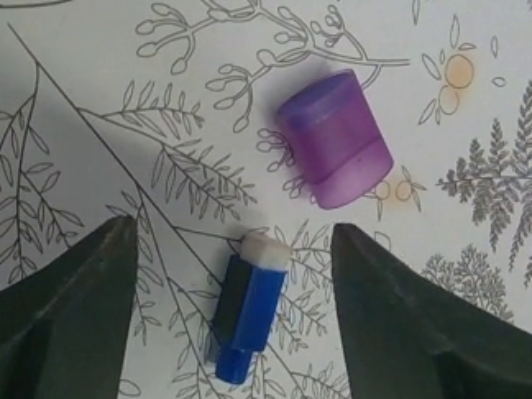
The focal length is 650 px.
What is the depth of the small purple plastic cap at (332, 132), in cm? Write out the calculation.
Physical size ≈ 3.4 cm
Edge pixels: (310, 86), (362, 194)
Size in pixels = √((362 - 310)² + (194 - 86)²) = 120 px
Depth = focal length · physical size / size in pixels = 650 · 3.4 / 120 = 18.4 cm
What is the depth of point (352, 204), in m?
0.197
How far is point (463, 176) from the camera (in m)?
0.218
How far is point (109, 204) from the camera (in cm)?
16.1
